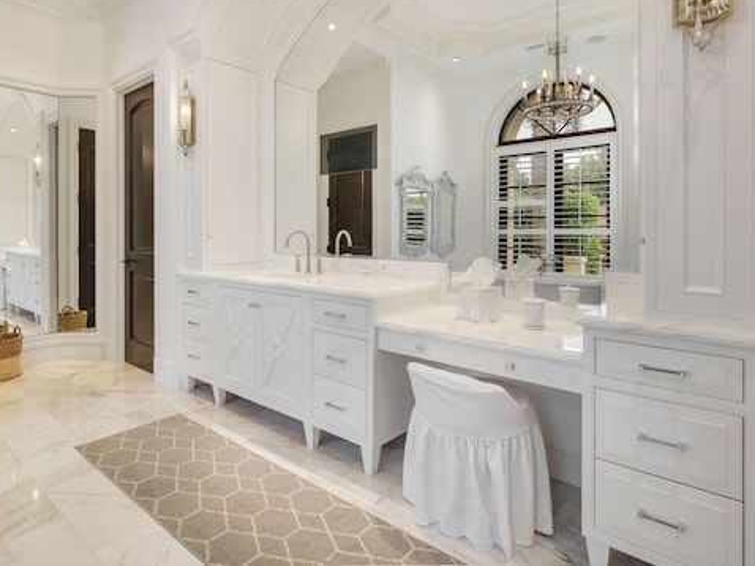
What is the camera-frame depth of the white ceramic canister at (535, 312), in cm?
209.4
